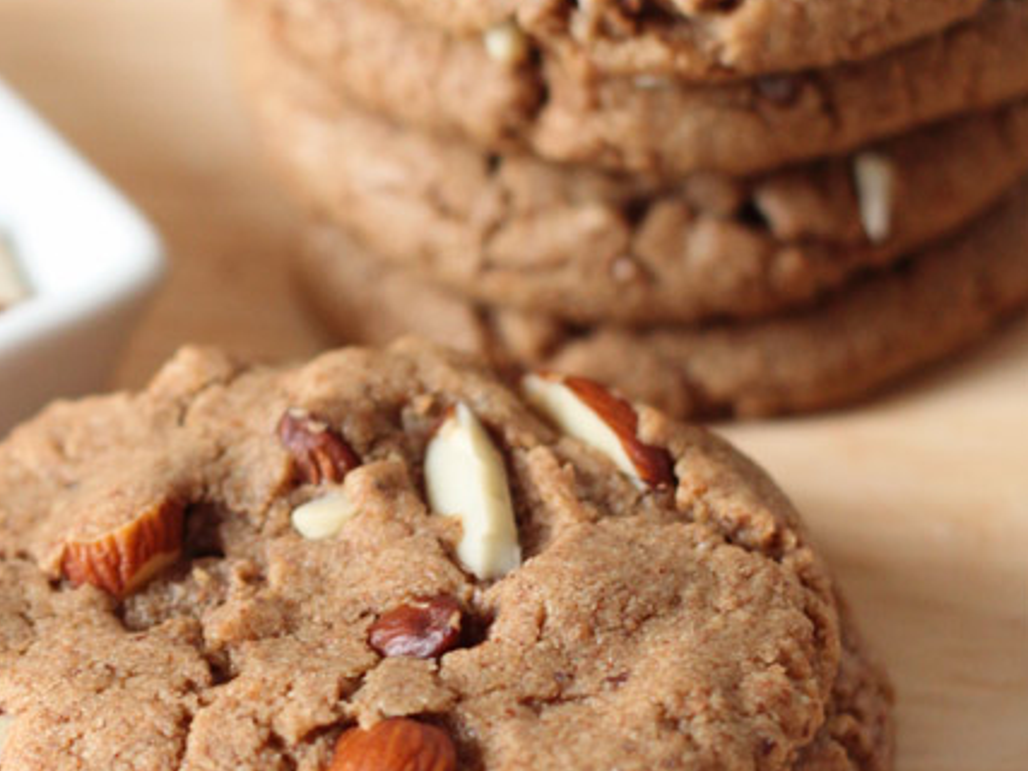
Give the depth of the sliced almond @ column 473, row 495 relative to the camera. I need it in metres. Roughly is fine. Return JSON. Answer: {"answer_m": 0.29}
